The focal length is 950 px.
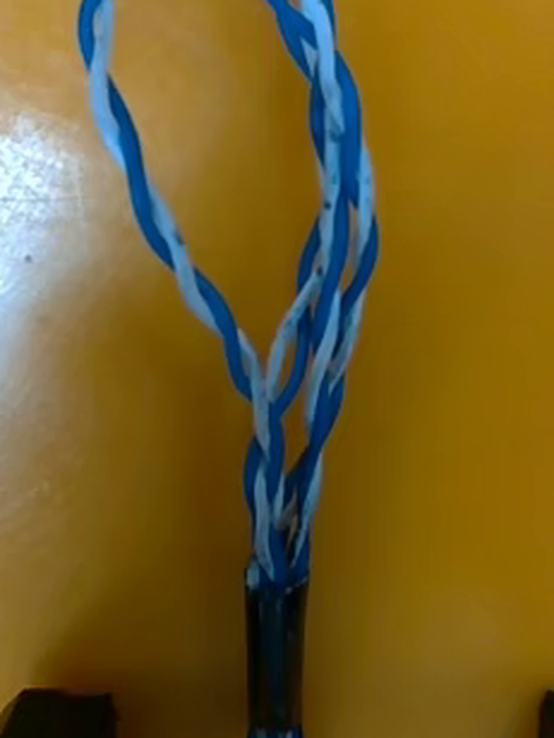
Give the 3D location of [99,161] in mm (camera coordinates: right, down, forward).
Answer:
(-15, -18, 80)

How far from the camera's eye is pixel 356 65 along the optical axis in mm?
74

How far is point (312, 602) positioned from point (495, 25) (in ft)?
0.20

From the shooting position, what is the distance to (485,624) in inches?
3.90

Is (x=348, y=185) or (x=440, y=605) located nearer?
(x=348, y=185)

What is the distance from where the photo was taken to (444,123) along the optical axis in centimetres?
7.5

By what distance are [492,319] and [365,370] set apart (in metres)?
0.01

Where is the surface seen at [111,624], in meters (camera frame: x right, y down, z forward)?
(-0.017, 0.027, 0.104)

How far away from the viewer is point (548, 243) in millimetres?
79

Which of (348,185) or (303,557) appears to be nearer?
(348,185)

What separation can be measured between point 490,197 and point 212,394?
0.103 ft

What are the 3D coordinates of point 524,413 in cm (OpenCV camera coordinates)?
(2.3, 0.4, 8.7)

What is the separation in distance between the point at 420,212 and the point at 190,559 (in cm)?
4.3

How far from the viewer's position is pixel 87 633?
0.10m

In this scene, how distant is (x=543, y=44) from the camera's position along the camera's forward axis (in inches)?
2.82

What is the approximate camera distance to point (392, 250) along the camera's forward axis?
81mm

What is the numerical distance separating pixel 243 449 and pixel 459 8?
0.148ft

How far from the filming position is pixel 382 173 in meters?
0.08

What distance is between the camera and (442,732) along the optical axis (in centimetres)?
10.7
